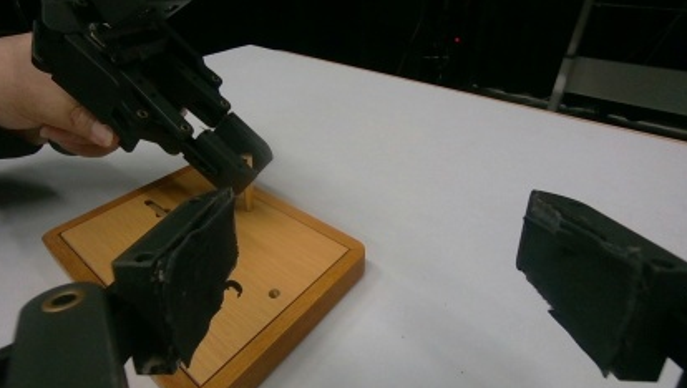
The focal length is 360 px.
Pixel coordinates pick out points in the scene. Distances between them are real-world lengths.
Input: What's the length of the vector from the spot at (445,370) to the spot at (570,52)?
Output: 169.7 cm
Input: Camera distance of the spot at (155,19)?
Output: 20.9 cm
Input: How far are the spot at (10,113) and the spot at (652,103) from each other?
Output: 192.2 cm
Input: Find the distance between the spot at (445,370) and the camera.
Output: 17.5 cm
Input: Checking: how far is the spot at (10,113) from my camera right now?
Output: 22.1 cm
Input: The spot at (209,136) — depth?
Output: 20.3 cm
